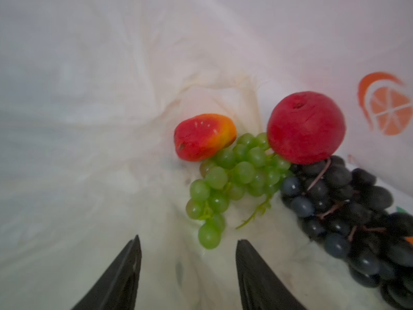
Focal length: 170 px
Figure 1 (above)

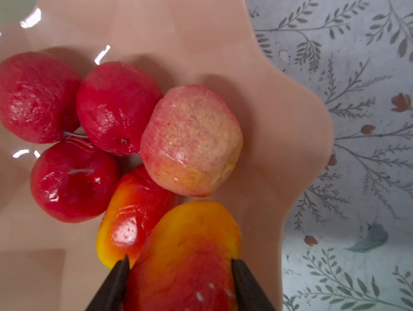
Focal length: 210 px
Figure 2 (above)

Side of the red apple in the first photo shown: right.
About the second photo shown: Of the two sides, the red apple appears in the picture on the left.
